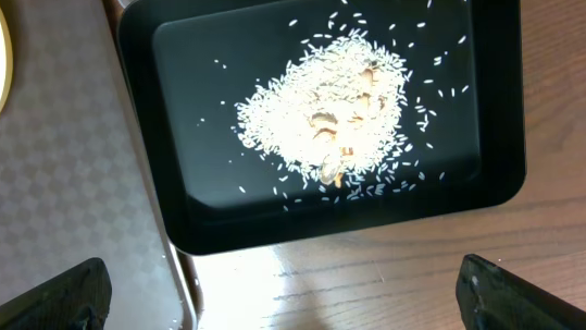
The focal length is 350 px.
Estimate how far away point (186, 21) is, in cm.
27.2
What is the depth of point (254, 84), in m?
0.282
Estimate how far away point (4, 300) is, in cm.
31.6
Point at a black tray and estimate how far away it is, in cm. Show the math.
Pixel: (186, 28)
Edges: (141, 129), (521, 66)
Size in the image = sqrt((521 - 141)^2 + (129 - 66)^2) = 385 px
Physical size ≈ 28.1 cm
Distance = focal length * physical size / size in the image = 350 * 28.1 / 385 = 25.5 cm
